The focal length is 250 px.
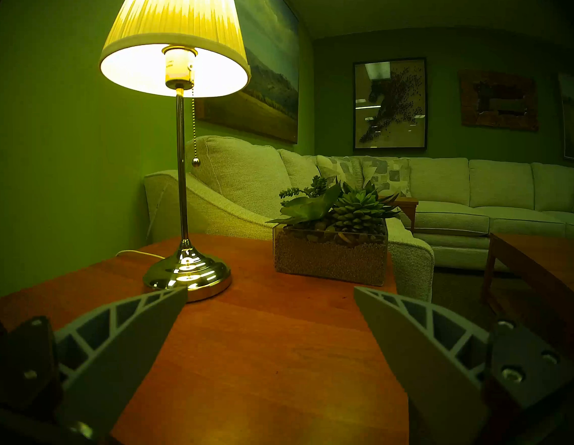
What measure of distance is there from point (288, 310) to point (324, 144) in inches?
115.04

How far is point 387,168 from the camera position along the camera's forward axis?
2.31 m

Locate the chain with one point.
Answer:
(192, 125)

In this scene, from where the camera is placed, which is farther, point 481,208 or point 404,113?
point 404,113

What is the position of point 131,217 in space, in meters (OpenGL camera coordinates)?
(-0.594, 0.022, -0.880)

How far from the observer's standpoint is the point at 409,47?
8.133 feet

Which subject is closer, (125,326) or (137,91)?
(125,326)

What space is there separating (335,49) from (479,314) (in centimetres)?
303.3

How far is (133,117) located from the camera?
0.84 m

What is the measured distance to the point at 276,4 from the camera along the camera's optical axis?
6.074 feet

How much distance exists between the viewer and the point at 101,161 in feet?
2.46

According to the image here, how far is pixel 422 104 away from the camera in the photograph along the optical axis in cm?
254.0

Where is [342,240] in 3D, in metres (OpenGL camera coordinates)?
(0.095, -0.031, -0.424)

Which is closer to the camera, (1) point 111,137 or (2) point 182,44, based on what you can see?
(2) point 182,44

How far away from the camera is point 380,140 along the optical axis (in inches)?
108.98

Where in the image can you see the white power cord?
[134,251]

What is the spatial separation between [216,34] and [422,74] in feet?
9.98

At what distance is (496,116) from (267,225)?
9.781 ft

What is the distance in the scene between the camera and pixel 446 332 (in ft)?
0.24
